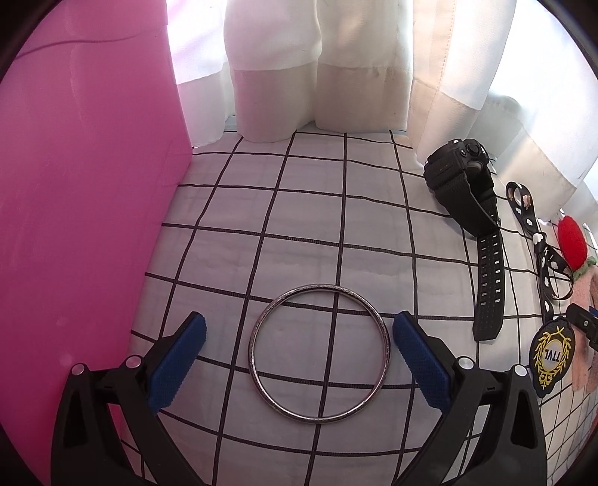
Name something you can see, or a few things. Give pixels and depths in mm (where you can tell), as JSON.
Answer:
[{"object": "tall pink box wall", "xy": [82, 224]}, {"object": "badge", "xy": [551, 355]}, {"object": "black patterned lanyard", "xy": [542, 247]}, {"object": "silver bangle", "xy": [385, 346]}, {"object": "black watch", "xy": [471, 202], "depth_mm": 110}, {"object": "cloth", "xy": [299, 224], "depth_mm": 143}]

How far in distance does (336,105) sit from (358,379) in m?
0.205

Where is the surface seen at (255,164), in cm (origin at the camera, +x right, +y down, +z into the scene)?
(-3.5, -6.8, 17.2)

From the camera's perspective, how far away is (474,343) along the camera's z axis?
10.2cm

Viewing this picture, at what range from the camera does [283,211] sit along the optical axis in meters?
0.149

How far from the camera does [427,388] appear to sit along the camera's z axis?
0.067 m

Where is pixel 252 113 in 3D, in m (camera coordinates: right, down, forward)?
(-0.039, -0.114, 0.166)

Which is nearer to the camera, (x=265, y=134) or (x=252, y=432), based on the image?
(x=252, y=432)

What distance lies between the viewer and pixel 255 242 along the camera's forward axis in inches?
5.42

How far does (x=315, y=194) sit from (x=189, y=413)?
0.157 m

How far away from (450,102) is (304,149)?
128 mm

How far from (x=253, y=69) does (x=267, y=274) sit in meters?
0.149

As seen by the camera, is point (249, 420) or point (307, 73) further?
point (307, 73)

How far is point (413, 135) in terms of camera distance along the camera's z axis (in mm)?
175

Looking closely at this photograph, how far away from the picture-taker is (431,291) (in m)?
0.121

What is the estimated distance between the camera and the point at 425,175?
13.7 cm

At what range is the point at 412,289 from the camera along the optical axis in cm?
12.2

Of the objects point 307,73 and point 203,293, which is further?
point 307,73
